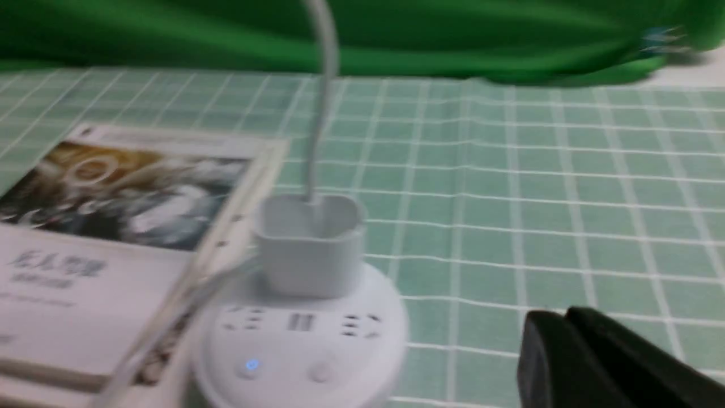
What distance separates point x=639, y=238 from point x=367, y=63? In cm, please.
35.6 cm.
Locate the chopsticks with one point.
Chopsticks not found.
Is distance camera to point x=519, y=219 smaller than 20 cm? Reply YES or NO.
NO.
